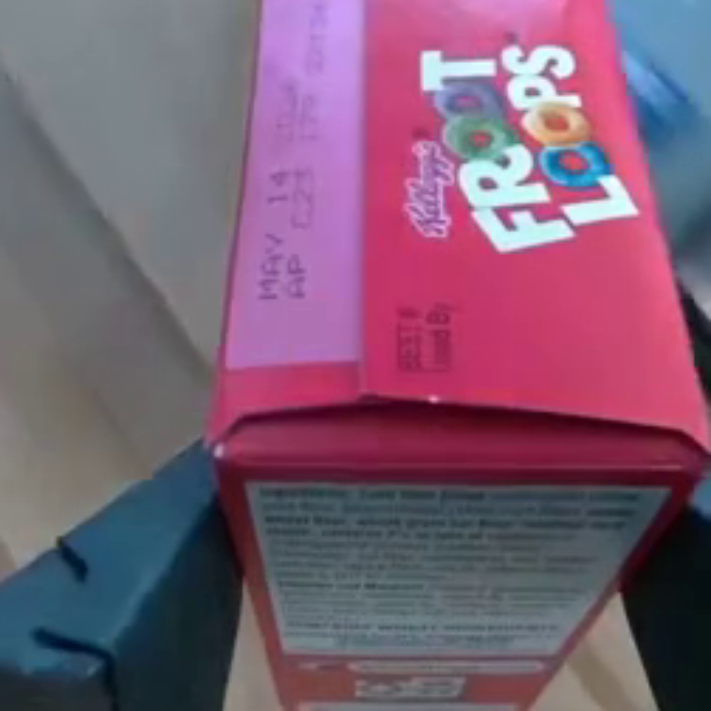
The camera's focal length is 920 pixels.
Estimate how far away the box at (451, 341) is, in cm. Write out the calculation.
True size ≈ 4.0 cm
Opposite edges: (224, 341), (687, 341)
Size in pixels = 687 - 224 = 463 px
Distance = focal length · true size / size in pixels = 920 · 4.0 / 463 = 7.9 cm
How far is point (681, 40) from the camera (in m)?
1.696
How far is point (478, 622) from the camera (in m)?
0.108
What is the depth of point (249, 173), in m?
0.090
